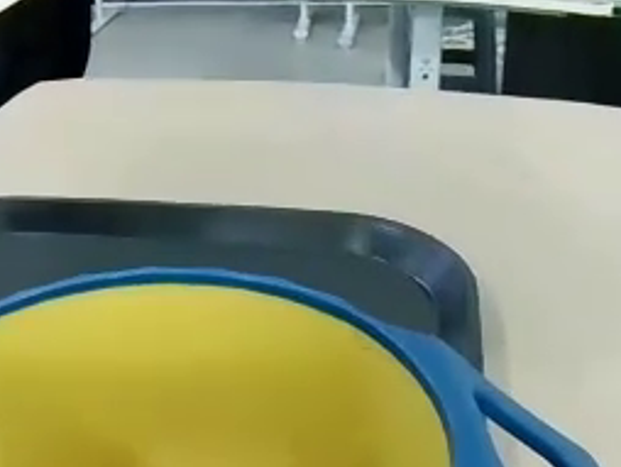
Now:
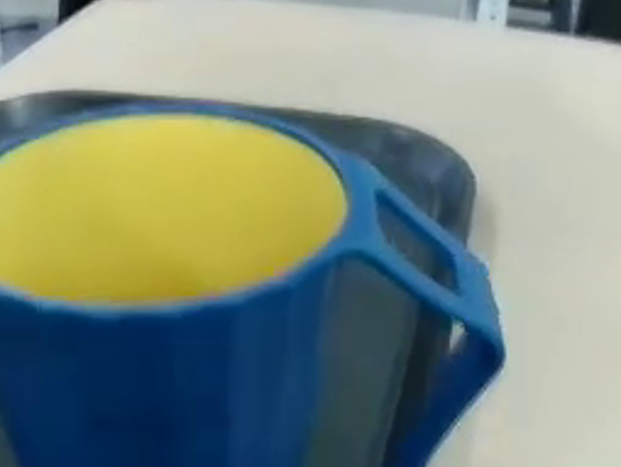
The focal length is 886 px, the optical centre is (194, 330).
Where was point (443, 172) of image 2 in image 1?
[442, 274]
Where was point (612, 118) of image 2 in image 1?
[598, 188]
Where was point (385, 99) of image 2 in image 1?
[351, 186]
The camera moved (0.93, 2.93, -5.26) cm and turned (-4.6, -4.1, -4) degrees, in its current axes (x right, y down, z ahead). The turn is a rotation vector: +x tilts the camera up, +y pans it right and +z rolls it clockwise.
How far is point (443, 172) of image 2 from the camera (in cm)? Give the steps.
Same point in image 1: (442, 274)
Lens distortion: too large to triangulate
Depth ≈ 39.5 cm
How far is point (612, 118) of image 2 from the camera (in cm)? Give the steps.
Same point in image 1: (598, 188)
Lens distortion: too large to triangulate
Depth ≈ 46.5 cm
